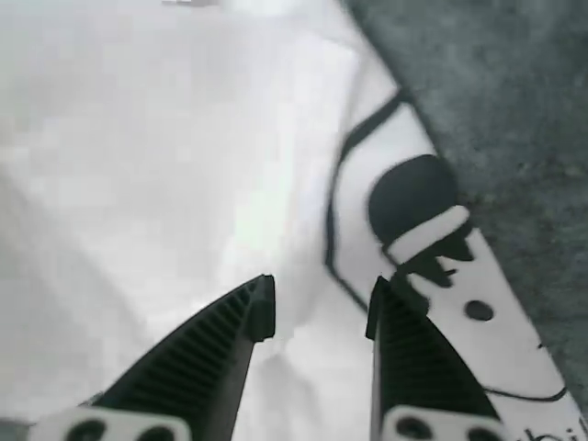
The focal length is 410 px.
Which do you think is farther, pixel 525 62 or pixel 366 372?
pixel 366 372

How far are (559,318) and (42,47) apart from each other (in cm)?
20.0

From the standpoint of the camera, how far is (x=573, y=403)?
0.575 ft

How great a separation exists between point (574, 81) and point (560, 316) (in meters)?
0.087

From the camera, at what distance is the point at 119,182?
0.138m

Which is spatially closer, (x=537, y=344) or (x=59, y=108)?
(x=59, y=108)

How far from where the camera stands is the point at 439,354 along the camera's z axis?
0.097 meters

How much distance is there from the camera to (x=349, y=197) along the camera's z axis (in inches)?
5.52

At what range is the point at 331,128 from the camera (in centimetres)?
13.2

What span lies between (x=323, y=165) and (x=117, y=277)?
85 mm

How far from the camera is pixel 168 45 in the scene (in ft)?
0.403

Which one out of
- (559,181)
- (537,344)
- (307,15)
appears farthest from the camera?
(537,344)

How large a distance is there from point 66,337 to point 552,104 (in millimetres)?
191

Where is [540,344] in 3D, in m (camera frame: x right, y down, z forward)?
(0.094, 0.049, 0.165)

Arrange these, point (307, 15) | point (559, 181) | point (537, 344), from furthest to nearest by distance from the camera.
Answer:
point (537, 344) > point (559, 181) > point (307, 15)

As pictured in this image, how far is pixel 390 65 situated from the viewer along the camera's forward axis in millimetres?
127

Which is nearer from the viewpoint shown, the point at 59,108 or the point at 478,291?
the point at 59,108

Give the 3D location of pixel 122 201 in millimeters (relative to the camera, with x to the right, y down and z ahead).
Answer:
(-61, -7, 140)

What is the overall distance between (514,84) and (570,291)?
0.082 metres

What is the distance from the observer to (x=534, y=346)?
0.164m

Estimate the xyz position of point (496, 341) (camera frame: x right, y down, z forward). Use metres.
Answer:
(0.076, 0.047, 0.163)

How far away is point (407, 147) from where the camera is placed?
0.442 feet

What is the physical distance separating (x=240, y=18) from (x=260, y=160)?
0.042 meters
